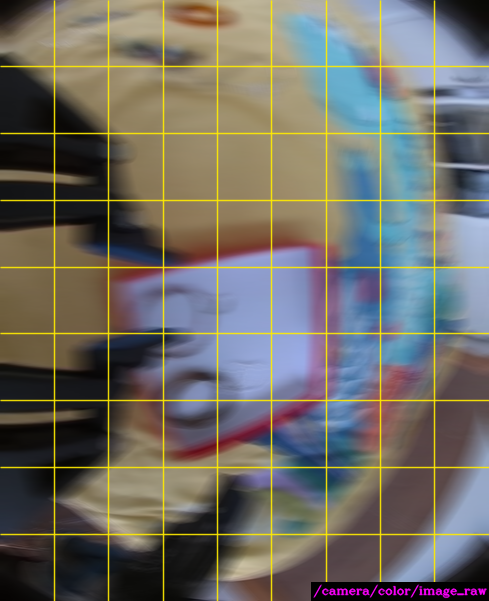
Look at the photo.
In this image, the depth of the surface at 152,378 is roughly 0.206 m.
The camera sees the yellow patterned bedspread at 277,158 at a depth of 0.215 m.
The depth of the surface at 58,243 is 0.140 m.
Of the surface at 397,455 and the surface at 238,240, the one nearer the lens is the surface at 238,240.
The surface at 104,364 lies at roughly 0.068 m from the camera.
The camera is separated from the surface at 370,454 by 0.390 m.
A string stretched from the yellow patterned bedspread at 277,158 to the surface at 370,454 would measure 0.626 m.
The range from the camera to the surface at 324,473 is 0.349 m.
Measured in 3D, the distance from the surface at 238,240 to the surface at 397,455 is 0.983 m.
